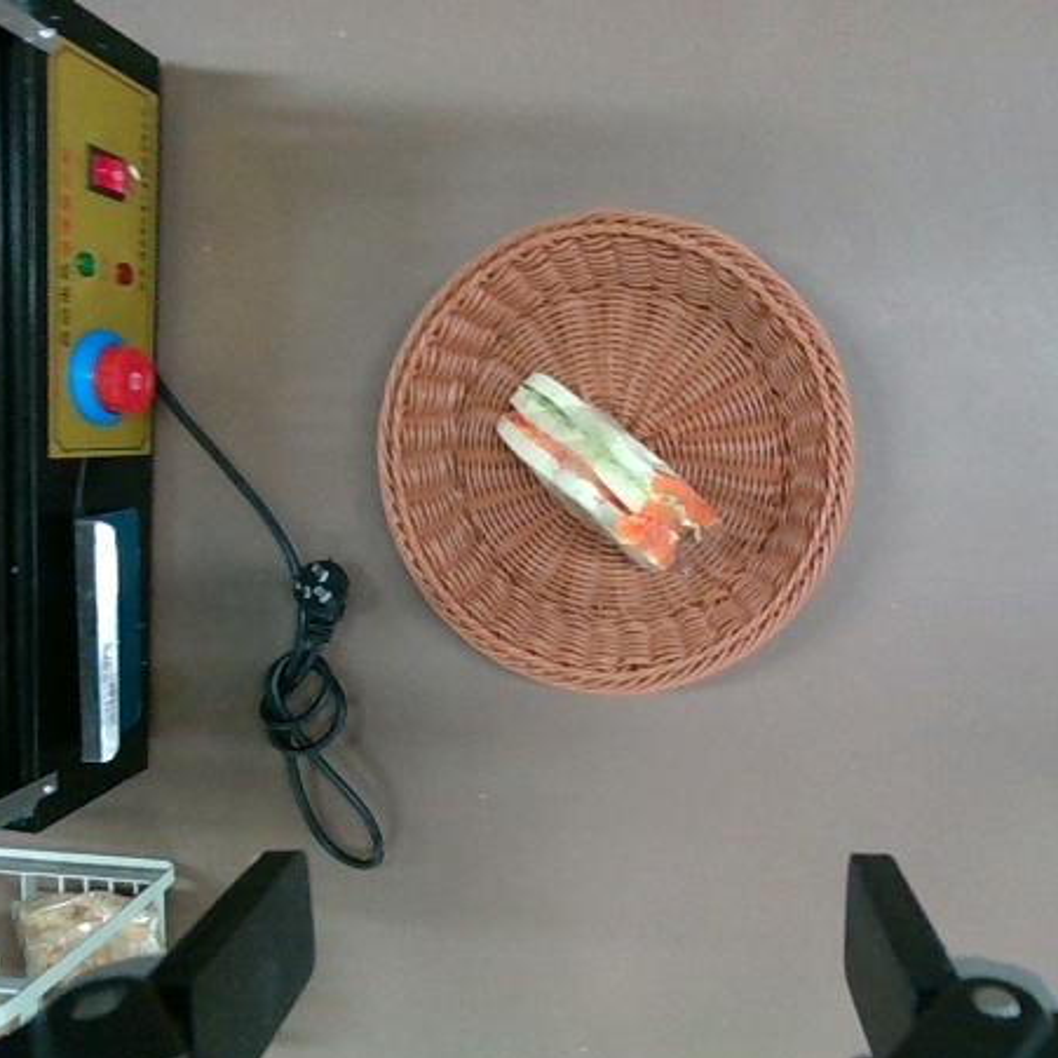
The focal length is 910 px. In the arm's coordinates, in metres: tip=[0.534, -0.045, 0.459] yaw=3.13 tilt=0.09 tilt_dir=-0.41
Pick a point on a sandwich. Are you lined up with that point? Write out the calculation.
Sandwich: at (606, 470)
Going straight down, the gripper lands at: (685, 565)
Gap right in the image ~ -0.039 m
Gap up in the image ~ 0.065 m
Image right, in the arm's axes = (cos(yaw), sin(yaw)) = (cos(3.13), sin(3.13)) = (-1.000, 0.012)
Image up, in the arm's axes = (-sin(yaw), cos(yaw)) = (-0.012, -1.000)
Move = gap right * image right + gap up * image up = -0.039 * (-1.000, 0.012) + 0.065 * (-0.012, -1.000) = (0.038, -0.065) m
New position = tip + move = (0.534, -0.045) + (0.038, -0.065) = (0.572, -0.110) m
Length of the move = sqrt(0.038**2 + (-0.065)**2) = 0.075 m
Lined up (within 0.02 m)? 0.075 >= 0.02, so no
